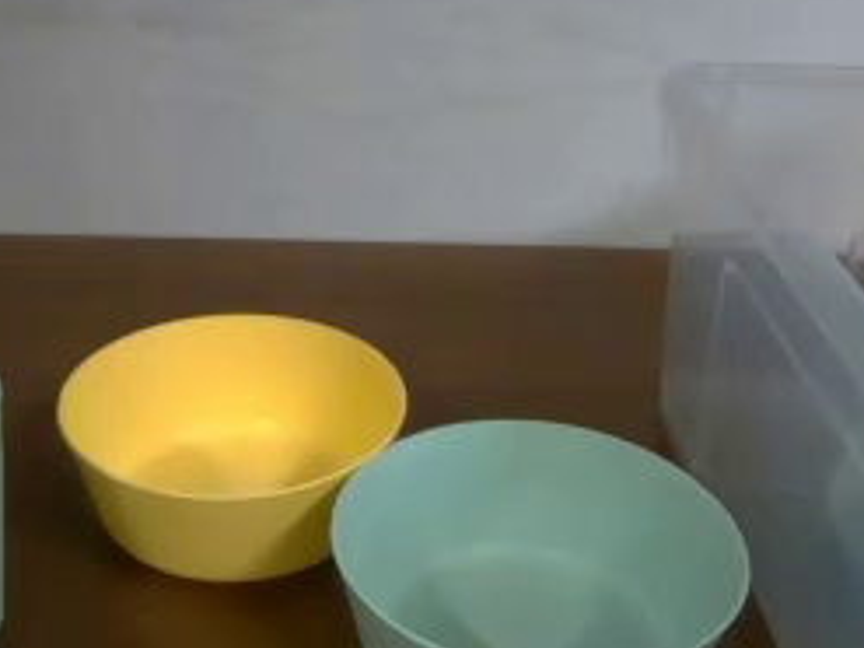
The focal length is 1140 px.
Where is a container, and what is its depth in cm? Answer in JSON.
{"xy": [543, 555], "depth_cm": 38.9}
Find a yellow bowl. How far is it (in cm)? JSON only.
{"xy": [232, 408], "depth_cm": 44.7}
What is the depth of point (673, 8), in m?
0.561
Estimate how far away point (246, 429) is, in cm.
44.8
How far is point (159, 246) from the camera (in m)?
0.617
